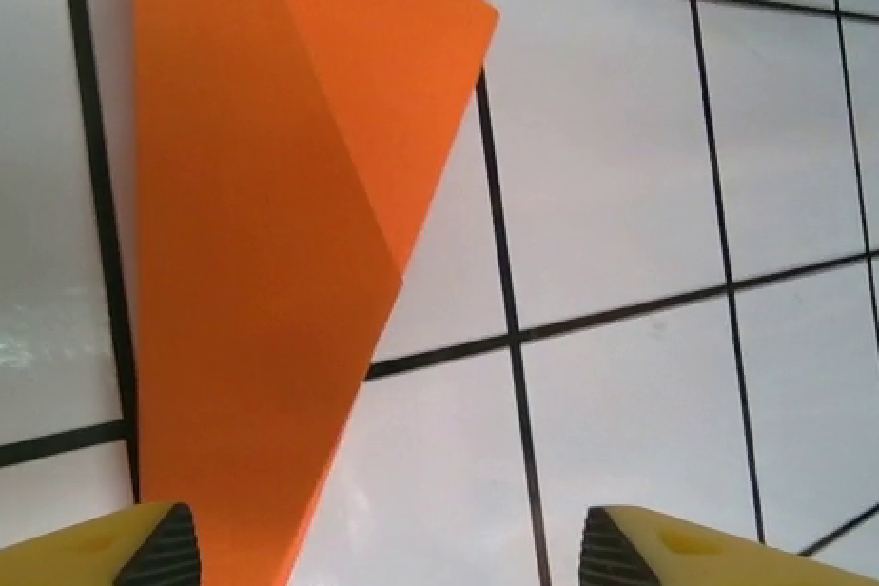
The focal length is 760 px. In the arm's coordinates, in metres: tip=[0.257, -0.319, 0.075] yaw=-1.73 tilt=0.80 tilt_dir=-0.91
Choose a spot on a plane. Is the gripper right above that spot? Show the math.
Plane: at (269, 242)
Where the gripper would land: (206, 468)
Gap right in the picture: about 0.010 m
Gap up in the picture: about 0.043 m
Picture right, in the arm's axes = (cos(yaw), sin(yaw)) = (cos(-1.73), sin(-1.73)) = (-0.159, -0.987)
Picture up, in the arm's axes = (-sin(yaw), cos(yaw)) = (0.987, -0.159)
Move = gap right * picture right + gap up * picture up = 0.010 * (-0.159, -0.987) + 0.043 * (0.987, -0.159) = (0.041, -0.017) m
Goal = tip + move = (0.257, -0.319) + (0.041, -0.017) = (0.298, -0.336) m
Length of the move = sqrt(0.041^2 + (-0.017)^2) = 0.044 m
Lined up (within 0.02 m)? 0.044 >= 0.02, so no
